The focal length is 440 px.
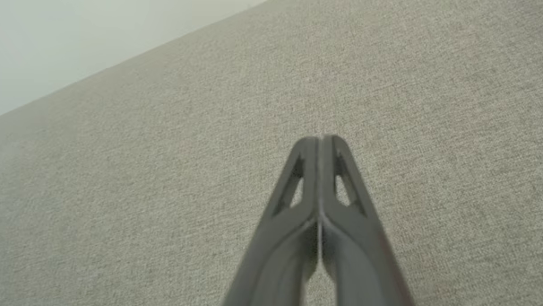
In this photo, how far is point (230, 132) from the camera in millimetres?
289

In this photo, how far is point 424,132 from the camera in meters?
0.213

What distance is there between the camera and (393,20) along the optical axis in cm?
29.4

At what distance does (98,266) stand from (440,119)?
0.675ft

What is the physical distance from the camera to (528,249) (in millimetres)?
156

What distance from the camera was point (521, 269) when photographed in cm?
15.3

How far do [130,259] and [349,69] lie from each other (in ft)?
0.558

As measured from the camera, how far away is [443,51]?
245 millimetres

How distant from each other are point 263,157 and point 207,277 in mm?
73

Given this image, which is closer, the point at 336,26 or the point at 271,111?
the point at 271,111

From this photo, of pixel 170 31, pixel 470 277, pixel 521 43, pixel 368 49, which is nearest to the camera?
pixel 470 277

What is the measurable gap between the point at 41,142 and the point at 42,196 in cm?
9.7

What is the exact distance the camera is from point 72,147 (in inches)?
15.02

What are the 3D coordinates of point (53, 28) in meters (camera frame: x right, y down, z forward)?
(-0.330, -0.191, 0.710)

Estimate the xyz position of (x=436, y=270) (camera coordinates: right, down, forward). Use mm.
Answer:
(66, 47, 169)

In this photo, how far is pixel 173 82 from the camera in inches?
15.33

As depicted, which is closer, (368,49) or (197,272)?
(197,272)

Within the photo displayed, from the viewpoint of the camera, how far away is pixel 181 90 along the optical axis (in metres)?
0.369

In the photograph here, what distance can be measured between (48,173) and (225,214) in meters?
0.194

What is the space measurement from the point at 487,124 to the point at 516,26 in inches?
3.02

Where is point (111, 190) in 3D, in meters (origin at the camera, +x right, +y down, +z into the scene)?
(-0.104, 0.024, 0.308)

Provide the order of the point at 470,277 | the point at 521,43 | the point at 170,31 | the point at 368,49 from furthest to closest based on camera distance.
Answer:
1. the point at 170,31
2. the point at 368,49
3. the point at 521,43
4. the point at 470,277

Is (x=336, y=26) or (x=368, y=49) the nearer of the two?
(x=368, y=49)
